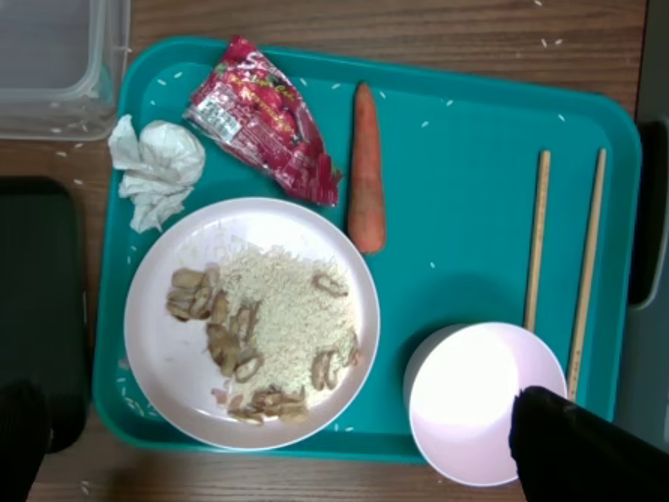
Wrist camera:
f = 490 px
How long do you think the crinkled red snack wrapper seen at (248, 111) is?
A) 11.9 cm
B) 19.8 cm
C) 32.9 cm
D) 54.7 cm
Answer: A) 11.9 cm
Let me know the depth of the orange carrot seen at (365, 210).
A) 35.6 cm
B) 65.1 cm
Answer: A) 35.6 cm
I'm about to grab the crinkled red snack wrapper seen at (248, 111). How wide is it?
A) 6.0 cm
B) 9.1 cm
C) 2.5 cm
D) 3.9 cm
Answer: A) 6.0 cm
